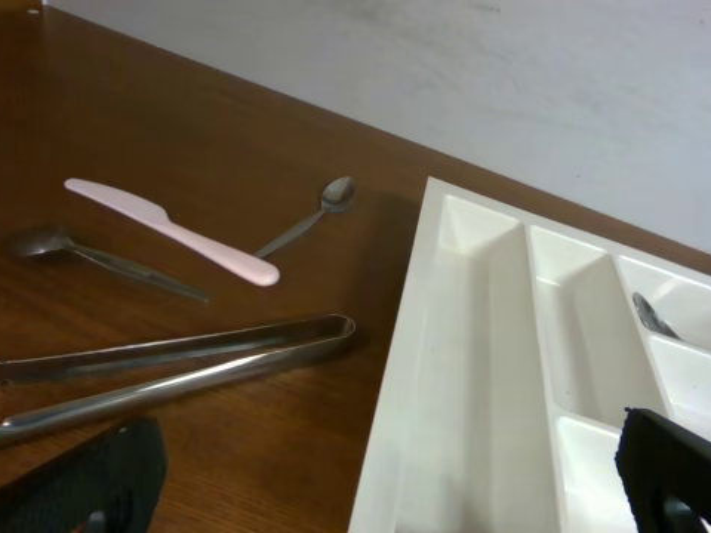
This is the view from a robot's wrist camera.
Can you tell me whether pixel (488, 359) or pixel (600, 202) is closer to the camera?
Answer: pixel (488, 359)
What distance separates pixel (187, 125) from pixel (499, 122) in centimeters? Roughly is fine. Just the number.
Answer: 35
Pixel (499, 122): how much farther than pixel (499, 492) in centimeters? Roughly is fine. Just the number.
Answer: 31
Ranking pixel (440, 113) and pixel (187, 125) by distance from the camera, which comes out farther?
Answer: pixel (440, 113)
